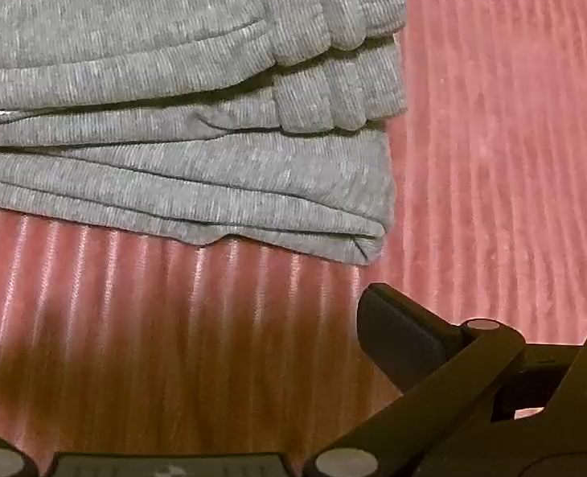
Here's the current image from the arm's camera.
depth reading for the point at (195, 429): 184 millimetres
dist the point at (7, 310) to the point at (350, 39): 139 millimetres
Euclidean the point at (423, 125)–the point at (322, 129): 76 millimetres
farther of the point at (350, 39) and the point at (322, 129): The point at (322, 129)
